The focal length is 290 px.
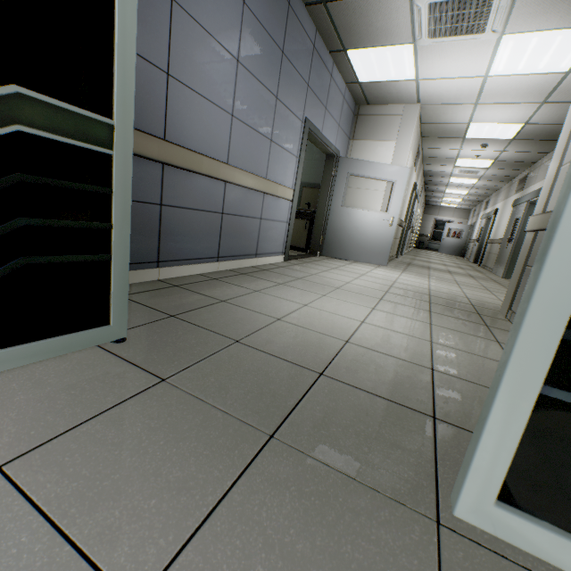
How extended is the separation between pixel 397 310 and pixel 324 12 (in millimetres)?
3855

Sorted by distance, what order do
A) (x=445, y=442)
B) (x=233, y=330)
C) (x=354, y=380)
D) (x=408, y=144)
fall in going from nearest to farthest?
(x=445, y=442), (x=354, y=380), (x=233, y=330), (x=408, y=144)

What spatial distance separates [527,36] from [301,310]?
4457 mm

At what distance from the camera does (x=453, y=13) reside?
3.25 metres

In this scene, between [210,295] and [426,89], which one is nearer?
[210,295]

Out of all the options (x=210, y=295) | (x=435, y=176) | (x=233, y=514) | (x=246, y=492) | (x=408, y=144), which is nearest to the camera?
(x=233, y=514)

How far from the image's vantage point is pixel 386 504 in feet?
2.52

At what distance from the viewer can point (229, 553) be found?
0.60m

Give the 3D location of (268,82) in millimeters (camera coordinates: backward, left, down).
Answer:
(-3293, 201, -2341)

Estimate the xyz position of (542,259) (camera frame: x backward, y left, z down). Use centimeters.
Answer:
(-63, -56, -6)

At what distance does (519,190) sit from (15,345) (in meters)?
11.9

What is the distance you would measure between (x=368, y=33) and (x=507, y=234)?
772 centimetres

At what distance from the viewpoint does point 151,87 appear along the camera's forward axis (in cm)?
209

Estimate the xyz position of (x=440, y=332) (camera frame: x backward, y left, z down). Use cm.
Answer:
(-232, -126, 38)

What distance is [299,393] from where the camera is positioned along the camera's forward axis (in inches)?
47.4

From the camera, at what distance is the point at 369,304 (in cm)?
284

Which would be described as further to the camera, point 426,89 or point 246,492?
point 426,89

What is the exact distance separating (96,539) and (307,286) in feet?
8.92

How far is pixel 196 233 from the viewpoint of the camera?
285 cm

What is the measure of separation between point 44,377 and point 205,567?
2.94 feet

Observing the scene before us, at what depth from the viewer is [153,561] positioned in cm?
57

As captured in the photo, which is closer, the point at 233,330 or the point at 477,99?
the point at 233,330

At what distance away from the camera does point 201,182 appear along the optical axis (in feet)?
9.01
